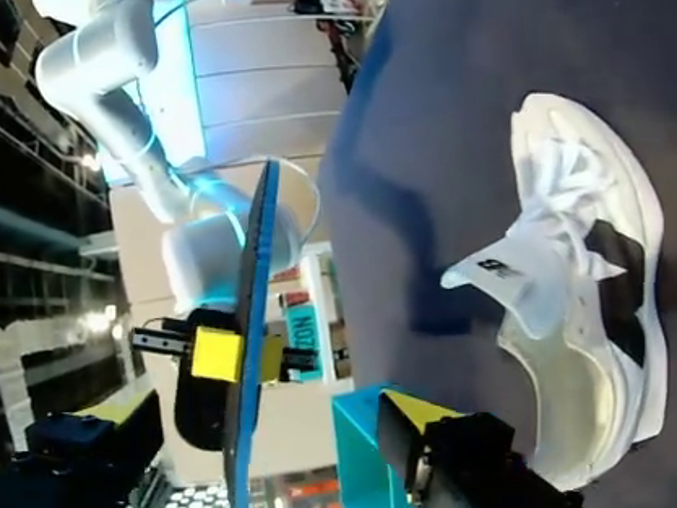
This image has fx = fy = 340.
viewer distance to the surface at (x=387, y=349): 28.9 in
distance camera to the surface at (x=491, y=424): 2.8 in
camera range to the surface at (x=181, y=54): 61.8 in
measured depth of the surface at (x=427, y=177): 19.2 in
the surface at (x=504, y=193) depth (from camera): 13.4 in
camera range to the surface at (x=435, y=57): 15.4 in
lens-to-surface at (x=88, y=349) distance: 203.3 in
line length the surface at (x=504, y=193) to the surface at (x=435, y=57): 8.0 in
